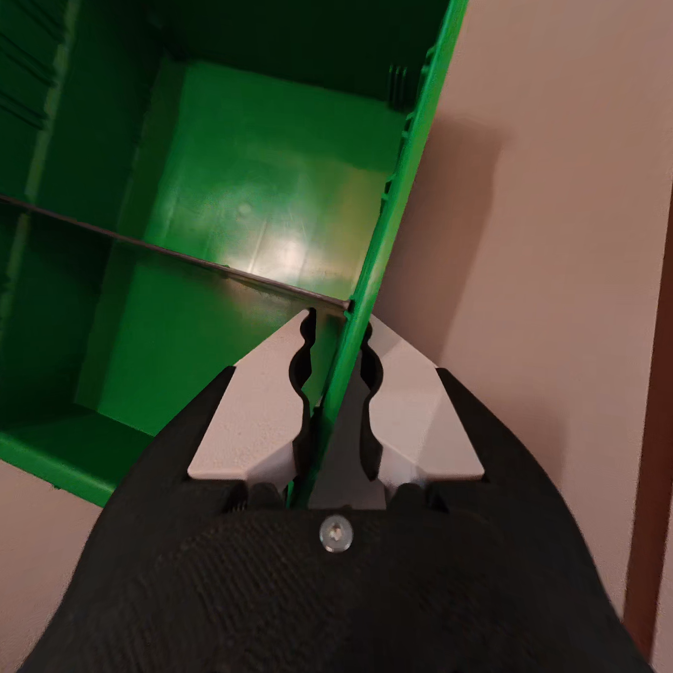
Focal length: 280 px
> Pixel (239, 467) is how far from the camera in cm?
6.4 cm
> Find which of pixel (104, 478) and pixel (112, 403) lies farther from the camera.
pixel (112, 403)
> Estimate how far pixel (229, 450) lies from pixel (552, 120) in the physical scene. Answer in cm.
23.7 cm
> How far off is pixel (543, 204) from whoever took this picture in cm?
16.7 cm
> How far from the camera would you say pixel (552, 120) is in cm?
16.5 cm
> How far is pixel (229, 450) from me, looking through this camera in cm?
6.8 cm
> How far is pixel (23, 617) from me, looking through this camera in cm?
23.1 cm
